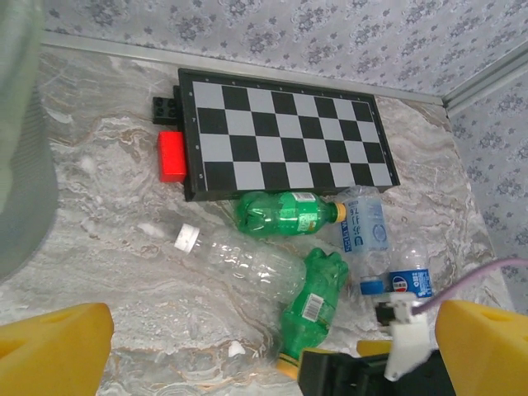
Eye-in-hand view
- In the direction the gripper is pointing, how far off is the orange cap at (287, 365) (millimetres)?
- Around 186 millimetres forward.
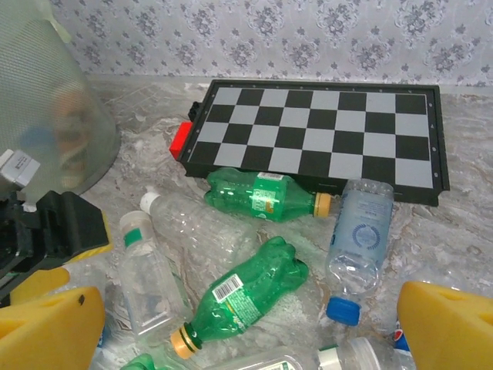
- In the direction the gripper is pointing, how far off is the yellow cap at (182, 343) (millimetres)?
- Around 139 millimetres forward.
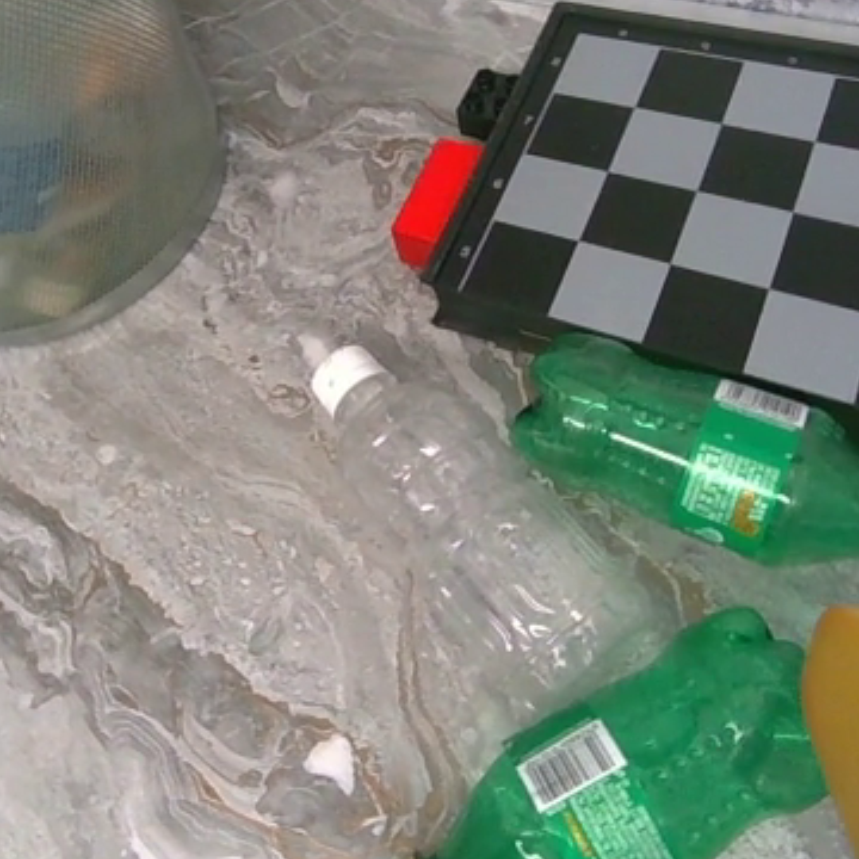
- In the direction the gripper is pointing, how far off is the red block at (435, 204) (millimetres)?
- Around 356 millimetres forward.
